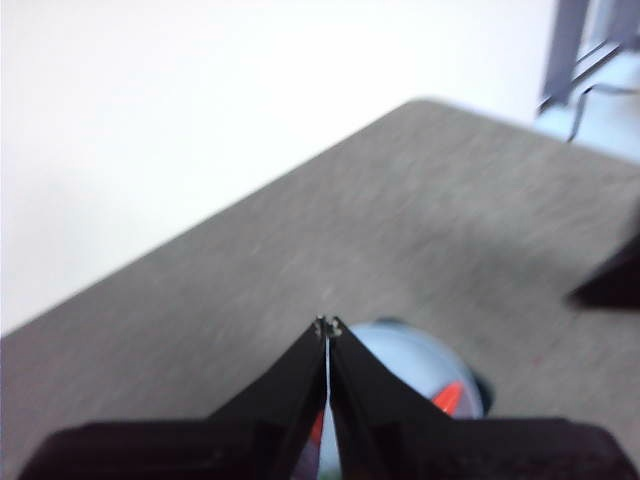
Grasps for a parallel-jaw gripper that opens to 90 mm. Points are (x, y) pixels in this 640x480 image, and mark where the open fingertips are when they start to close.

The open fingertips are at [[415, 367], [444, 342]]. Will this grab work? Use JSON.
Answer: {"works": true}

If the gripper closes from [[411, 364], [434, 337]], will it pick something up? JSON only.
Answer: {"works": true}

